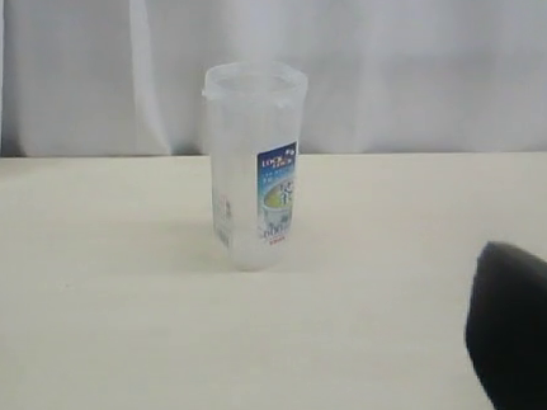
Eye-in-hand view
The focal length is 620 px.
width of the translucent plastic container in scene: 0.069 metres
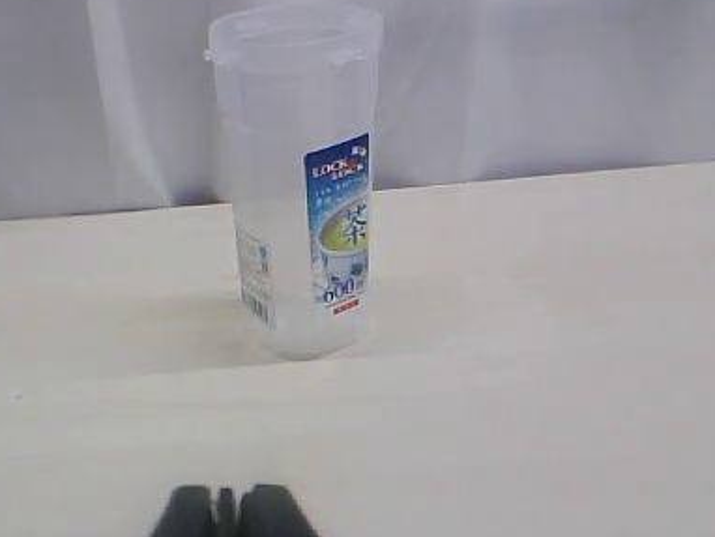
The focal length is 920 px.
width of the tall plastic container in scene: 0.069 metres
